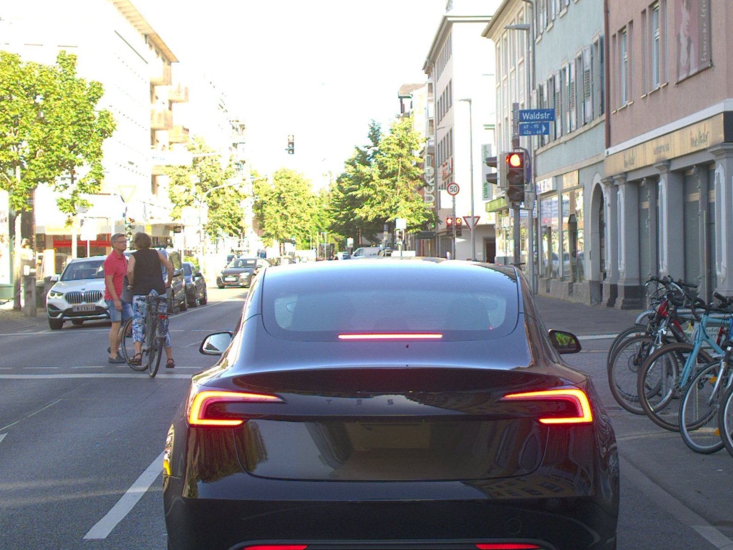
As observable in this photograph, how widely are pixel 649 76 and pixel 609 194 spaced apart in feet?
22.6

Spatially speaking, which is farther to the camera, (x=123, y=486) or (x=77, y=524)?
(x=123, y=486)

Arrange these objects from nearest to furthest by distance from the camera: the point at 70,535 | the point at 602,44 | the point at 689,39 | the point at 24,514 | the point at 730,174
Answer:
the point at 70,535 → the point at 24,514 → the point at 730,174 → the point at 689,39 → the point at 602,44

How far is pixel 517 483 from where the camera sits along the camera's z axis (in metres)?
5.69

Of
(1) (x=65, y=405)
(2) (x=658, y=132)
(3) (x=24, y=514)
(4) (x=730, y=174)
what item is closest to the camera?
(3) (x=24, y=514)

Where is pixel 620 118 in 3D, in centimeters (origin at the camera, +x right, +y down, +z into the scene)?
(646, -396, 3988)

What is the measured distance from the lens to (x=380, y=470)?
5.68 m

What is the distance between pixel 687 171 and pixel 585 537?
27.3 metres

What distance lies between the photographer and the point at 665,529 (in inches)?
334

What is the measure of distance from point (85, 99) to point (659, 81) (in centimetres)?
1767

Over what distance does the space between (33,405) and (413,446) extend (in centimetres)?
1043

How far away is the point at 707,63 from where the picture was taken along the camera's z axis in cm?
2972

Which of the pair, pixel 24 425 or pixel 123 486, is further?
pixel 24 425

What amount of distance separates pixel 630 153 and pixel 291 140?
28.2m

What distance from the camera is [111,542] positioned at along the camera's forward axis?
816cm

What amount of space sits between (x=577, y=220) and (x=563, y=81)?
5.11 metres

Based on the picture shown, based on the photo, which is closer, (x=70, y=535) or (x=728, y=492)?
(x=70, y=535)

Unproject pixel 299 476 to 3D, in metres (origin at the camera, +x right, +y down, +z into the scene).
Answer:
(-0.24, 0.73, 5.72)

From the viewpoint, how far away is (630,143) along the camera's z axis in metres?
38.8

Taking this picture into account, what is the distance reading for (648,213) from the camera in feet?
122

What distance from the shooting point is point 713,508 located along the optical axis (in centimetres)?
913

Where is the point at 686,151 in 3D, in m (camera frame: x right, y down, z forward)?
(6.40, -2.46, 31.26)

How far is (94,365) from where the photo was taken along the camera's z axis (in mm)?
20842
